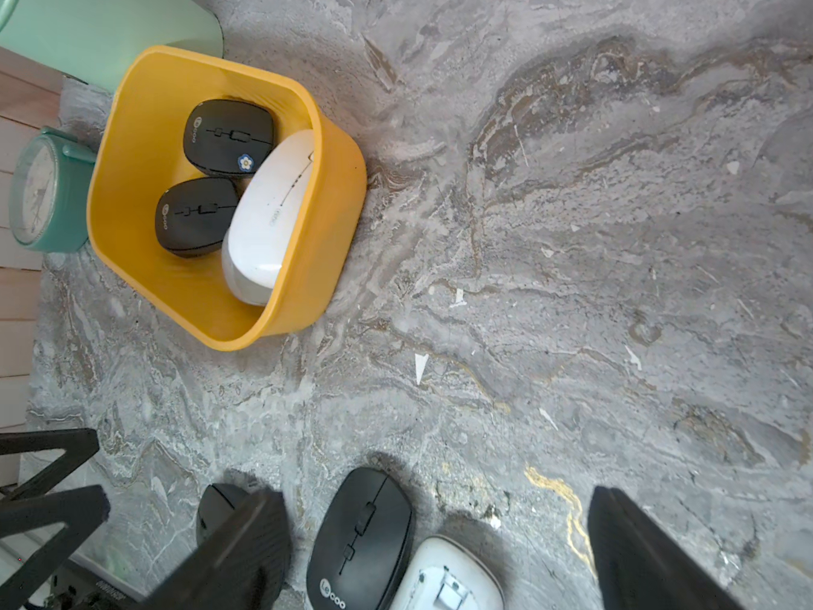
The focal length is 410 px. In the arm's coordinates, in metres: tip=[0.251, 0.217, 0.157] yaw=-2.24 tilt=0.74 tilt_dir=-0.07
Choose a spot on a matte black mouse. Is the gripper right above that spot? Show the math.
Matte black mouse: at (195, 206)
Spot straight below the gripper: (563, 408)
Gap right in the image ≈ -0.279 m
Gap up in the image ≈ 0.132 m
Image right, in the arm's axes = (cos(yaw), sin(yaw)) = (cos(-2.24), sin(-2.24)) = (-0.620, -0.784)
Image up, in the arm's axes = (-sin(yaw), cos(yaw)) = (0.784, -0.620)
Move = gap right × image right + gap up × image up = -0.279 × (-0.620, -0.784) + 0.132 × (0.784, -0.620) = (0.276, 0.137) m
New position = tip + move = (0.251, 0.217) + (0.276, 0.137) = (0.527, 0.354) m
Length of the move = √(0.276² + 0.137²) = 0.308 m
Lined up (within 0.02 m)? 0.308 ≥ 0.02, so no
